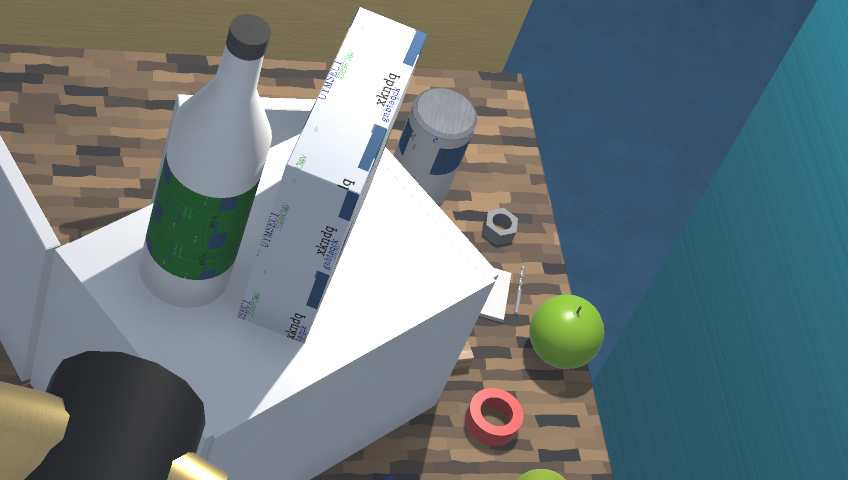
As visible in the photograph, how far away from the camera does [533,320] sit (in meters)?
1.967

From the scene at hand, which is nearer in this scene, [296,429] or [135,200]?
[296,429]

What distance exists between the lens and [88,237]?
1.686 m

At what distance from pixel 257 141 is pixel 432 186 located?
20.49 inches

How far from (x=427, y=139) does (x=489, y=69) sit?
0.351m

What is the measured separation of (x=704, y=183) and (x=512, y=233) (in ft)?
4.317

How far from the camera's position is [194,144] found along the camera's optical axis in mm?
1521

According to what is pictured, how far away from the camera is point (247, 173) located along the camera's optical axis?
5.058 ft

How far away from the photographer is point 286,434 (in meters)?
1.708

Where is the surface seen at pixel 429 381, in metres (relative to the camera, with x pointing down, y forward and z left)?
(0.130, 1.860, -0.005)

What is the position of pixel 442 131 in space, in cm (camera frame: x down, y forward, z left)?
(-10.6, 197.2, -1.8)

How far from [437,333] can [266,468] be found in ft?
0.621

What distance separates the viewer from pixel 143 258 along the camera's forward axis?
1.662 metres

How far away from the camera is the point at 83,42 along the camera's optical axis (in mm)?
2172

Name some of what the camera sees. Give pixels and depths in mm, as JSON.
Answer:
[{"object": "can", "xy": [436, 139], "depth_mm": 1974}, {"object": "bottle", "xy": [210, 176], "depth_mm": 1533}]

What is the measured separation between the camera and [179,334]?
1.652 metres

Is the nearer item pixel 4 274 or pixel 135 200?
pixel 4 274

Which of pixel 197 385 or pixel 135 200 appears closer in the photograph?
pixel 197 385
